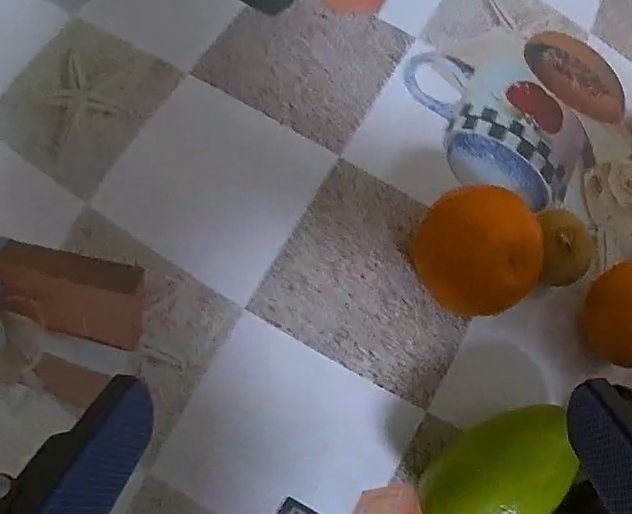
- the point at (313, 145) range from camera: 7 inches.
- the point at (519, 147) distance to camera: 7 inches.
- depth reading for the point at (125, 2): 7 inches.
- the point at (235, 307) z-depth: 6 inches.
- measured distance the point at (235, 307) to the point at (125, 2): 5 inches.
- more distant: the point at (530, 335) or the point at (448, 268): The point at (530, 335).
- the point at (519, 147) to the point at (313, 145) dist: 3 inches.
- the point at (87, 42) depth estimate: 7 inches.
